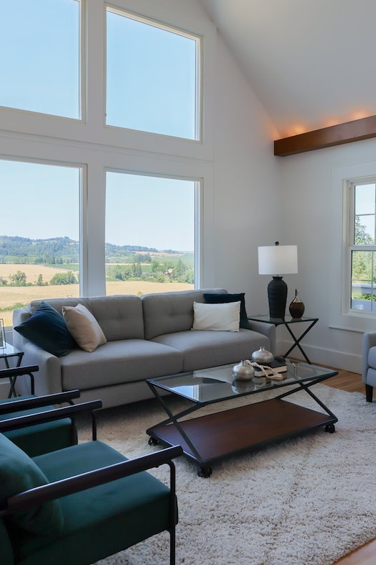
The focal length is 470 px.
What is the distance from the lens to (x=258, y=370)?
3287 mm

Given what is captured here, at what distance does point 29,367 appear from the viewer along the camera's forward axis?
280 cm

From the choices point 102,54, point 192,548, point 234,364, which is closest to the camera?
point 192,548

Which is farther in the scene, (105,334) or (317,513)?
(105,334)

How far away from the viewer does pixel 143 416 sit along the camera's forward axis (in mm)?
3777

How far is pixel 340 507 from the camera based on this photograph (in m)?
2.44

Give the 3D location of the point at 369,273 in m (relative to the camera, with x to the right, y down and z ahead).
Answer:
(1.99, -0.10, 5.13)

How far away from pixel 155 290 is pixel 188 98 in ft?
7.08

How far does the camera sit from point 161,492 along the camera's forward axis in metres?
1.77

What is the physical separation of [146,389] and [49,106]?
2.63 metres

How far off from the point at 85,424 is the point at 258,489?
4.89 ft

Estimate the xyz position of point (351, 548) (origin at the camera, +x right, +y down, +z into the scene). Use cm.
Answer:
(73, 118, 212)

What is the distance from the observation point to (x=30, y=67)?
4.14 meters

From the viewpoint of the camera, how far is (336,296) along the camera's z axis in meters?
5.35

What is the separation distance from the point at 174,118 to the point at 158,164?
0.58 m

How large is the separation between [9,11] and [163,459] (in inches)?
157

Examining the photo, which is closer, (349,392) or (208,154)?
(349,392)

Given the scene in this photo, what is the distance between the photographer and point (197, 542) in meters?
2.17

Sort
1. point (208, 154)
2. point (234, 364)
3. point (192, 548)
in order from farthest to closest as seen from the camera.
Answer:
point (208, 154) > point (234, 364) > point (192, 548)

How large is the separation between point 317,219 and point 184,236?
5.31ft

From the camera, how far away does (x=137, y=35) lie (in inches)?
189

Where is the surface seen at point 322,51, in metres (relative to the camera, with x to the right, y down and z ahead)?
(1.34, -2.30, 4.65)

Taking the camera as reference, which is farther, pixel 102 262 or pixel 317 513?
pixel 102 262
